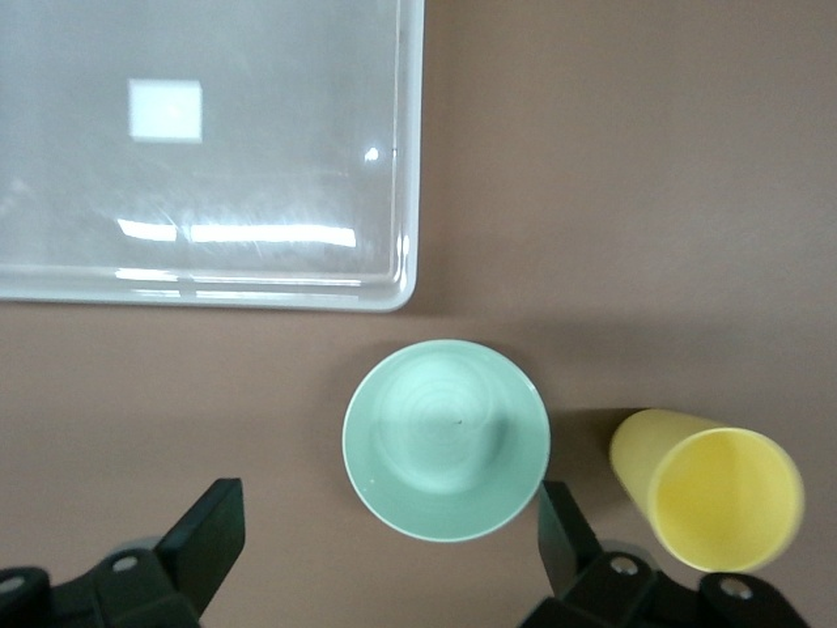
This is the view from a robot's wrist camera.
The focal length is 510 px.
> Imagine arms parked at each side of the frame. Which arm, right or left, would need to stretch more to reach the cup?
left
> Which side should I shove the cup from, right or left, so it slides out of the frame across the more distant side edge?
right
